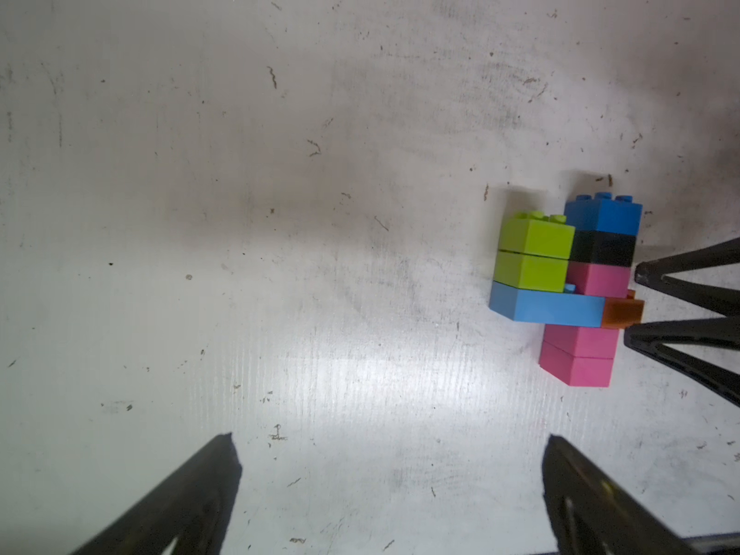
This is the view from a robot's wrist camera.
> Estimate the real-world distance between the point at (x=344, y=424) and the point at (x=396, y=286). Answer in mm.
approx. 97 millimeters
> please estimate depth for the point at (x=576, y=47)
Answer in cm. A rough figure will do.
approx. 20 centimeters
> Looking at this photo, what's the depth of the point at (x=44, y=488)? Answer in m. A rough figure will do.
approx. 0.20 meters
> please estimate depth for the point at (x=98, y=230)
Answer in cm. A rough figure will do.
approx. 18 centimeters
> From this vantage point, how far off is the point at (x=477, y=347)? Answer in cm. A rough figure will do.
approx. 22 centimeters
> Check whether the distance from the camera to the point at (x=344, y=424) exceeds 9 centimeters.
yes
